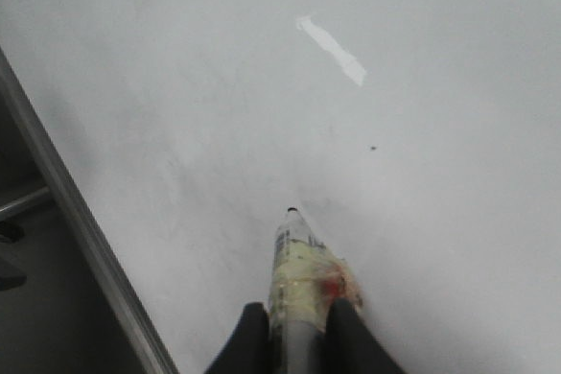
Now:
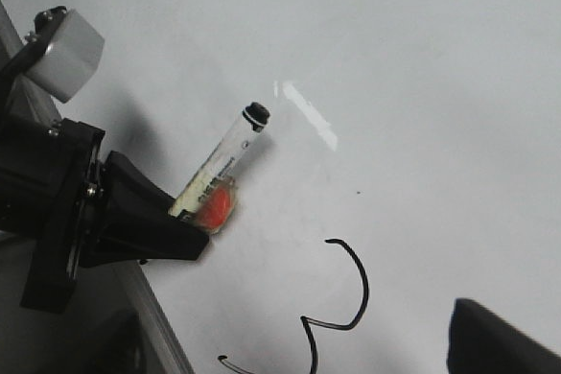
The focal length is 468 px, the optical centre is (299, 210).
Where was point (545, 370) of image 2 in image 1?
on the gripper
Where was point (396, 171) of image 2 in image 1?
[420, 110]
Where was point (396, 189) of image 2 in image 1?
[421, 137]
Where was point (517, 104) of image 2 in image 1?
out of view
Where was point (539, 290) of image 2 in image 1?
out of view
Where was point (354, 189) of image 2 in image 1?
[362, 141]
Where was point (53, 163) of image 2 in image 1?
moved
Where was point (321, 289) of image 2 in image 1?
hidden
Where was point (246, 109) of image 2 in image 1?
moved
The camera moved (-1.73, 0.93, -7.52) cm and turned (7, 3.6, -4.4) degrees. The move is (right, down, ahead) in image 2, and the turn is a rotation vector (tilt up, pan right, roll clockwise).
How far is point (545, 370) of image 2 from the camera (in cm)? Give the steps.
Match in image 1: it moves with the camera, so can't triangulate
Depth ≈ 8.1 cm
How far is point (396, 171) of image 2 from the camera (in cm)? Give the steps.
Match in image 1: (420, 110)
Lens distortion: small
With the camera's turn undone = (420, 110) rotated by (-7, -3.6, 4.4) degrees = (392, 178)
Parallax in y = 178 - 171 = 7 px, too small to triangulate
Depth ≈ 26.8 cm
